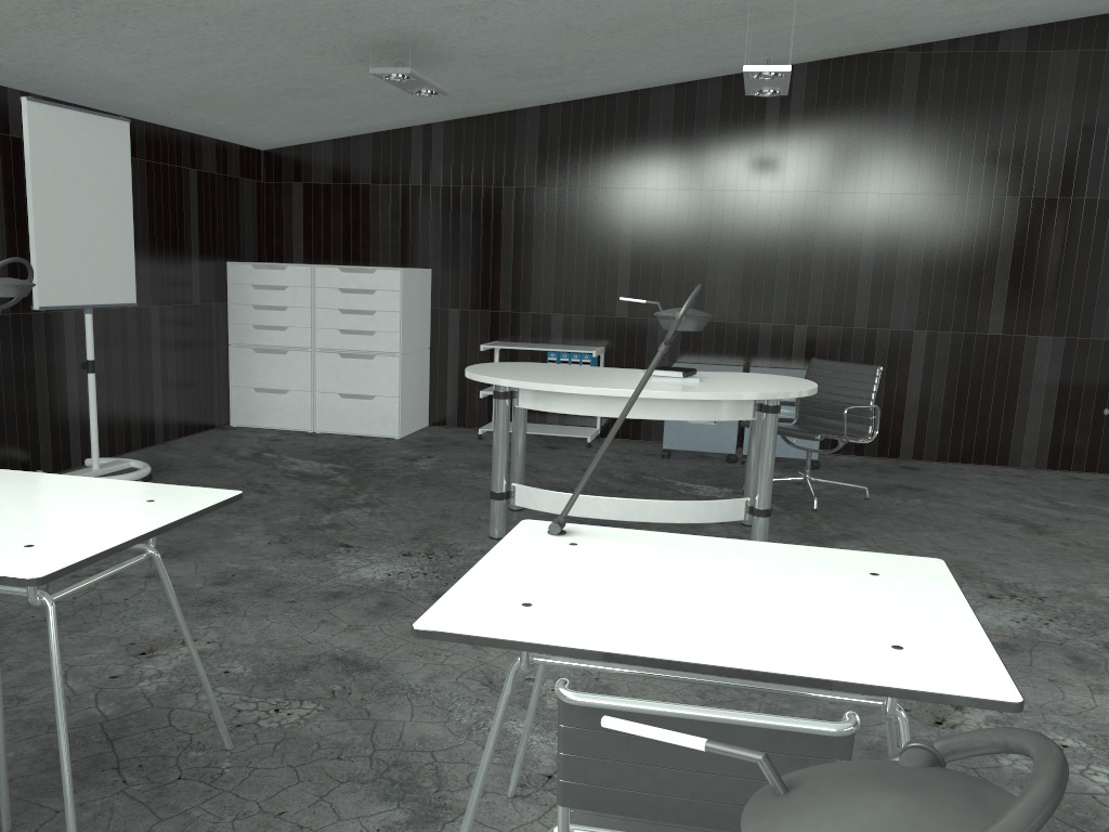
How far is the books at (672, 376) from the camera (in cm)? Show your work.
Opposite edges: (650, 377), (699, 378)
Actual size ~ 22.0 cm
Size in pixels = sqrt((699 - 650)**2 + (378 - 377)**2) = 49 px
Focal length ~ 960 px
Depth = focal length * actual size / size in pixels = 960 * 22.0 / 49 = 431.0 cm
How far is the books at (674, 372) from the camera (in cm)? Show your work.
Opposite edges: (653, 372), (697, 372)
Actual size ~ 19.8 cm
Size in pixels = 697 - 653 = 44 px
Depth = focal length * actual size / size in pixels = 960 * 19.8 / 44 = 432.0 cm
